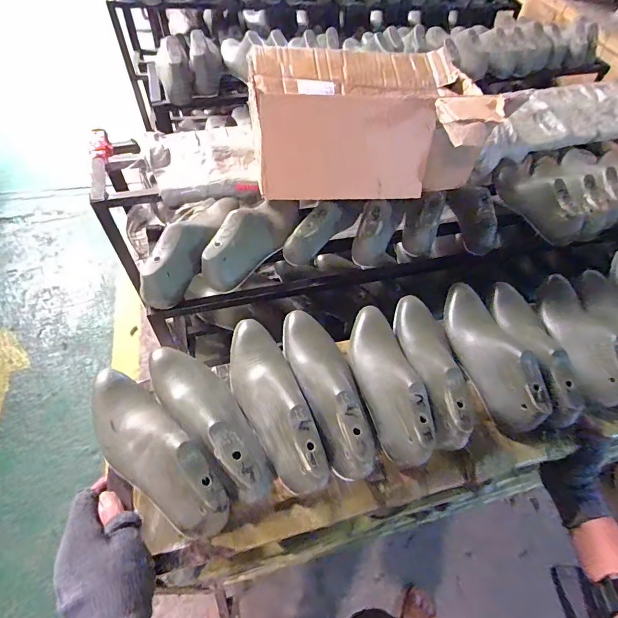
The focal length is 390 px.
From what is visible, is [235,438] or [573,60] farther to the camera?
[573,60]

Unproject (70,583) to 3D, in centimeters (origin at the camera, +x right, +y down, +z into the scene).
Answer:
(-22.3, 25.7, 36.2)

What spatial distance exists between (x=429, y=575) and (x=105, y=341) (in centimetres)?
154.1

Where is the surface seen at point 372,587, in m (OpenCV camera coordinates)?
(0.201, 0.883, 1.229)

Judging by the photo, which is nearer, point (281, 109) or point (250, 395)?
point (250, 395)

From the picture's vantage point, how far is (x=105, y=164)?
79.6 centimetres

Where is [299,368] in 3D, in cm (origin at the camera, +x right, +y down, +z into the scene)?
(-1.3, 8.0, 52.5)

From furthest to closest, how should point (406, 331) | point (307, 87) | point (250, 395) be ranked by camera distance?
point (307, 87), point (406, 331), point (250, 395)

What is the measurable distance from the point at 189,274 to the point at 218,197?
0.712 ft

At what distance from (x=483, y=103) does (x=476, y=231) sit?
271 millimetres

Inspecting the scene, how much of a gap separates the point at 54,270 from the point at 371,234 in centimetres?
183.8

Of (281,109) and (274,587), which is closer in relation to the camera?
(281,109)

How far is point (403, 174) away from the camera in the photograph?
2.110ft

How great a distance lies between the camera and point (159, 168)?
80.3 cm

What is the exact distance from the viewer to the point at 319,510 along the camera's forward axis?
0.448 meters

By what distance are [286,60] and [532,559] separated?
5.459 feet

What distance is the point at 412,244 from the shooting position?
0.774 m

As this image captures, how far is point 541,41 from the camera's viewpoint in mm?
1223

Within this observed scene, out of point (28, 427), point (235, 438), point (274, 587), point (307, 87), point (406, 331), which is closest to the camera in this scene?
point (235, 438)

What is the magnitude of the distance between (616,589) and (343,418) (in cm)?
36.6

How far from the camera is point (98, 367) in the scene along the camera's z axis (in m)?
1.641

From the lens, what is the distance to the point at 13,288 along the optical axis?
73.25 inches

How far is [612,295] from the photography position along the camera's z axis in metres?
0.641
